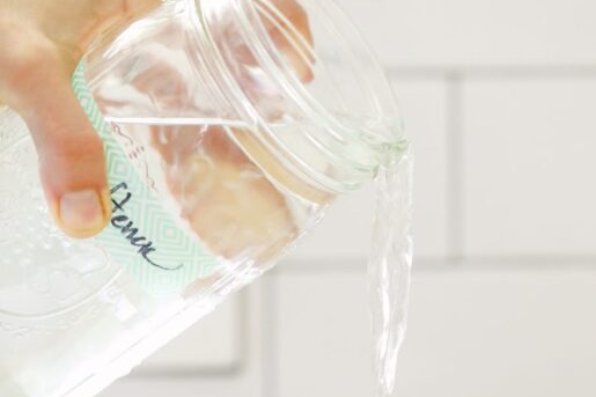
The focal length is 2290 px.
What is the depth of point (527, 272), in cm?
101.7
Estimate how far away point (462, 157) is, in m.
1.01
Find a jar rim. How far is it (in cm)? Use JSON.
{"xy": [348, 56], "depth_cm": 74.1}
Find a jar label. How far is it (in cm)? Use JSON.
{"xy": [142, 212], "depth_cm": 66.9}
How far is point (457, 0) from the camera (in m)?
0.99
